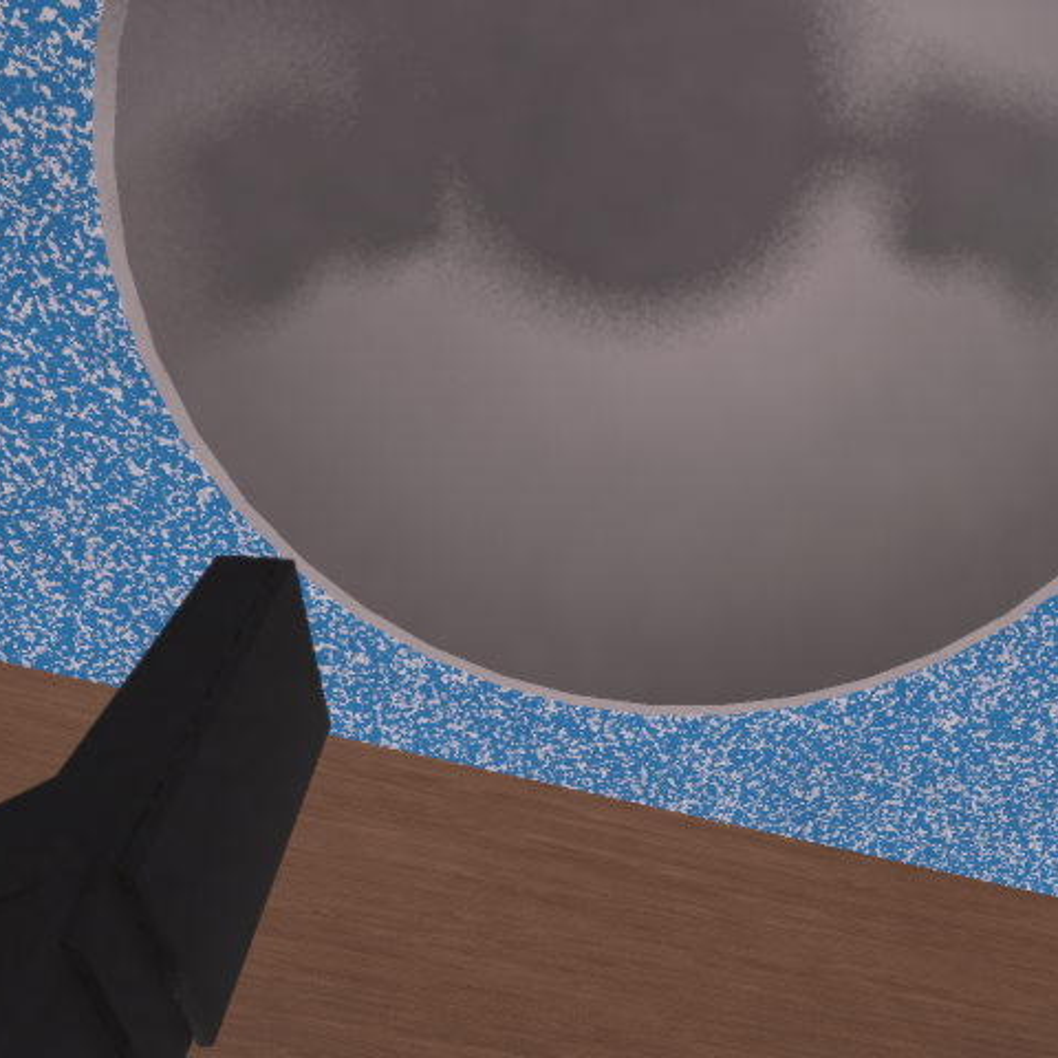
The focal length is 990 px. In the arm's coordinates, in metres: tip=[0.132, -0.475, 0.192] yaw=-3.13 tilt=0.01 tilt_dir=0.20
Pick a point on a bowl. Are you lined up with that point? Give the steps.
Bowl: at (695, 307)
Where the gripper would land: (697, 231)
Error right in the image: about 0.001 m
Error up in the image: about -0.018 m
Image right, in the arm's axes = (cos(yaw), sin(yaw)) = (cos(-3.13), sin(-3.13)) = (-1.000, -0.012)
Image up, in the arm's axes = (-sin(yaw), cos(yaw)) = (0.012, -1.000)
Move = error right * image right + error up * image up = 0.001 * (-1.000, -0.012) + (-0.018) * (0.012, -1.000) = (-0.001, 0.018) m
Goal = tip + move = (0.132, -0.475) + (-0.001, 0.018) = (0.131, -0.457) m
Distance to move = sqrt((-0.001)^2 + 0.018^2) = 0.018 m
Lined up (within 0.02 m)? 0.018 < 0.02, so yes
